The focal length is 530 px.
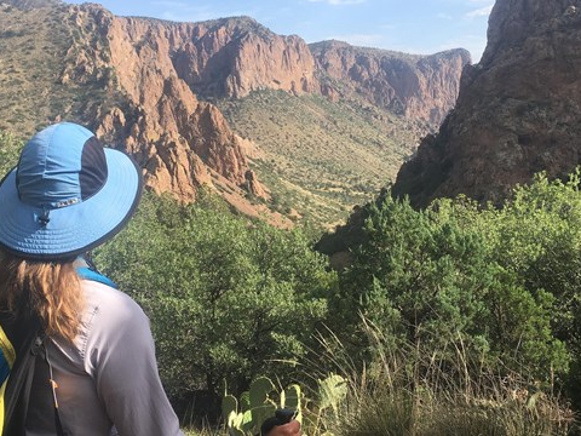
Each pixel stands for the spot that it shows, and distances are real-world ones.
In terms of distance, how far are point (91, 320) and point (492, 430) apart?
2.52 m

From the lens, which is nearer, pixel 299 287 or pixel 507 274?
pixel 507 274

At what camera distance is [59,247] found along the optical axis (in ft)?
5.82

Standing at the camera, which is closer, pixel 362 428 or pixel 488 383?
pixel 362 428

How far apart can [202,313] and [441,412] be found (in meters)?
17.9

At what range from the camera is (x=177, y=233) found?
2928 cm

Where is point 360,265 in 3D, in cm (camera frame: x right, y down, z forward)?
(231, 159, 1756)

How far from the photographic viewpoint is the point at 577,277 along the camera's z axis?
18.9 m

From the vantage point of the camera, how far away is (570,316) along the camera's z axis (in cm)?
1780

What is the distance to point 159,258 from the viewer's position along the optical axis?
24165 millimetres

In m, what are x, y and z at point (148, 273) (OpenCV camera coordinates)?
(-6.05, 2.34, 22.56)

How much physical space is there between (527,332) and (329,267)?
25404mm

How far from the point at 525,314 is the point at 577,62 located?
45501mm

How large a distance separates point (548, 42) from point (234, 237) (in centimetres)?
4556

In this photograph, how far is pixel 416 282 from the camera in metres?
16.8

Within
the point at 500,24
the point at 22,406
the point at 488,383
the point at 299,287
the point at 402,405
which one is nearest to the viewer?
the point at 22,406

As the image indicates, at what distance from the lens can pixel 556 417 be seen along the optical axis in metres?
3.12

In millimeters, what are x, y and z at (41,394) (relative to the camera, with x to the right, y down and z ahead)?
(-772, 546, 1648)

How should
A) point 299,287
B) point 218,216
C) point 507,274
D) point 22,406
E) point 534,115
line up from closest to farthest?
1. point 22,406
2. point 507,274
3. point 299,287
4. point 218,216
5. point 534,115

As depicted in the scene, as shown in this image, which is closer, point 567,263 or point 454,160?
point 567,263

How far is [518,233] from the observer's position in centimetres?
2241

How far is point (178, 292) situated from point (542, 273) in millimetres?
14701

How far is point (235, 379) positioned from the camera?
20.5m
